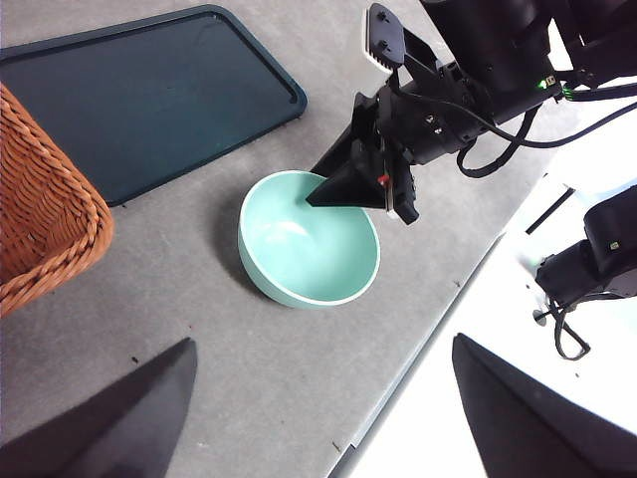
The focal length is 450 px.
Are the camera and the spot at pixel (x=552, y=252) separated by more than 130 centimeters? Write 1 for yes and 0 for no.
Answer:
0
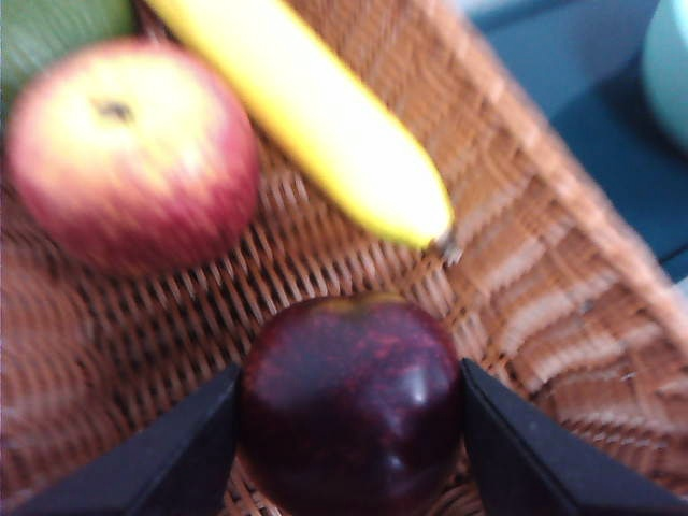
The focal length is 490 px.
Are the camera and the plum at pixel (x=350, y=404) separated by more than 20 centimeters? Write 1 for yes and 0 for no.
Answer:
0
